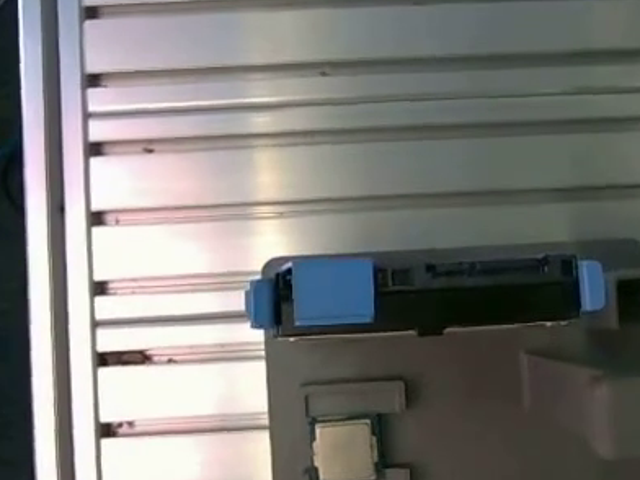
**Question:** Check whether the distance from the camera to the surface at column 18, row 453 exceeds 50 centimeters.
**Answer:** Yes.

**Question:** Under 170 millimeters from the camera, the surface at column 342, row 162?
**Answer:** No.

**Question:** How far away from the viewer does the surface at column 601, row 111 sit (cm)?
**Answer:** 36.8 centimeters.

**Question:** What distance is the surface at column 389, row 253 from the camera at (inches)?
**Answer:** 14.4 inches.

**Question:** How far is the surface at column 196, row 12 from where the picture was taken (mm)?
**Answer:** 392 millimeters.

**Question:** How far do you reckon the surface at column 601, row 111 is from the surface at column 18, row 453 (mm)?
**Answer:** 1210 millimeters.

